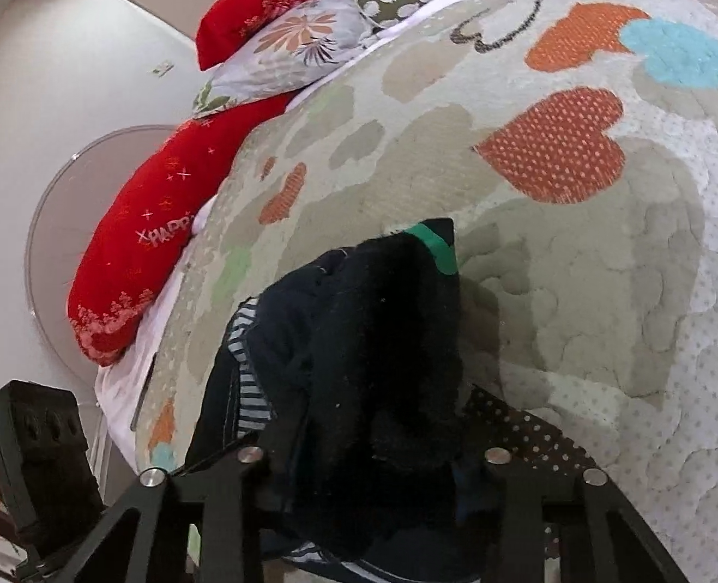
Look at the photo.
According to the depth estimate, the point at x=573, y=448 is 8.5 cm from the camera.
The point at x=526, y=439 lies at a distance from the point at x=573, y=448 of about 1.8 cm.
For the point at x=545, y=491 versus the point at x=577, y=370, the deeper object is the point at x=577, y=370.
